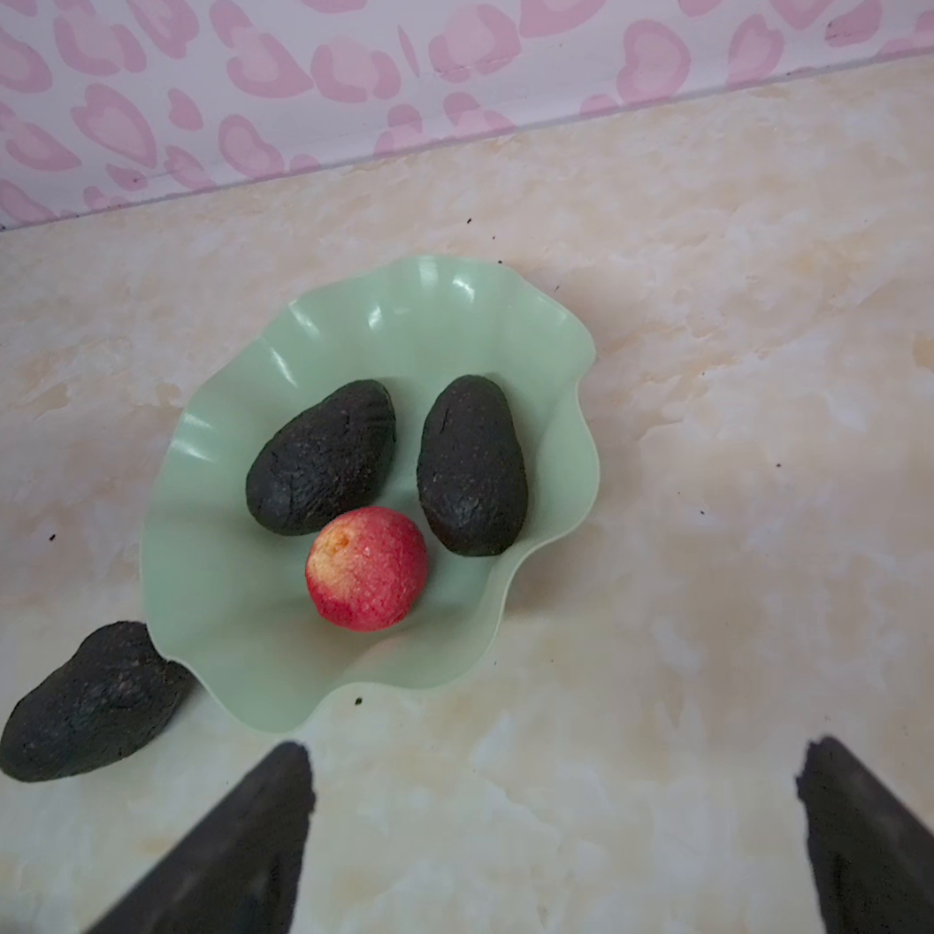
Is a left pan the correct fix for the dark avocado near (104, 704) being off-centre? Yes
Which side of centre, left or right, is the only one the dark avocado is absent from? Right
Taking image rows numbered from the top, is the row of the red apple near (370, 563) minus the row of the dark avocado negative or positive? Negative
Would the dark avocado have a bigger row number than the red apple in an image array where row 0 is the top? Yes
